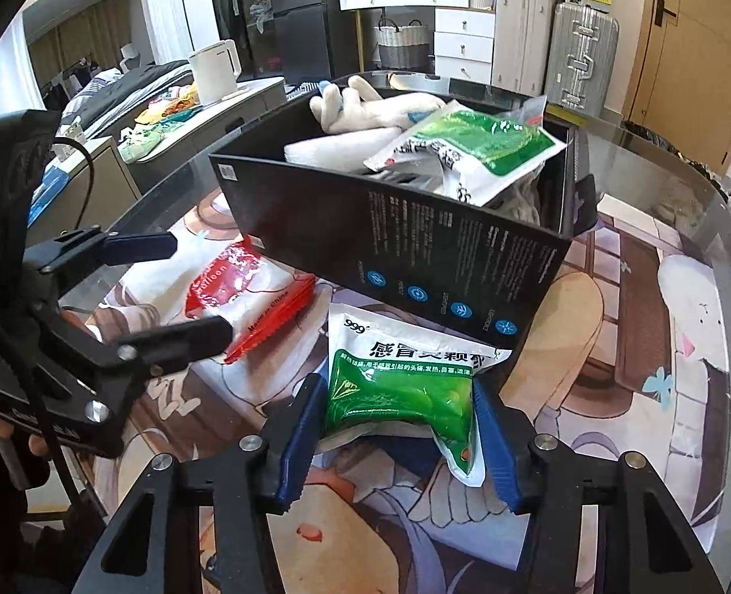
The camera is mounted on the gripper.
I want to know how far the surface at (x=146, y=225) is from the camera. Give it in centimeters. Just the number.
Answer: 26.3
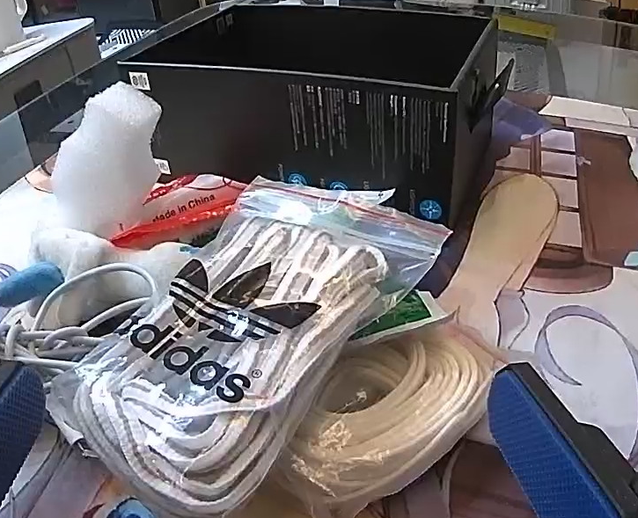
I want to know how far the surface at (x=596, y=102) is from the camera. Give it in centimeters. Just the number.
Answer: 36.0
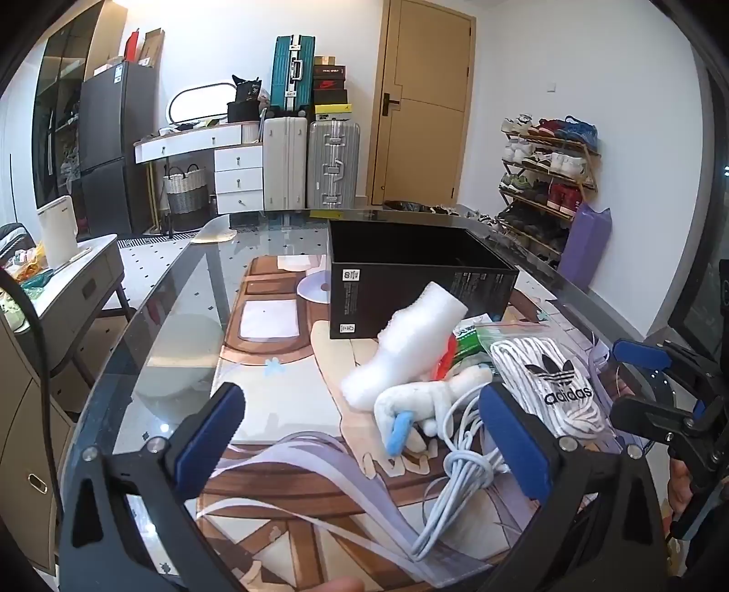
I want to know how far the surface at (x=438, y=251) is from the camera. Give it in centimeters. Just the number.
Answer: 33.4
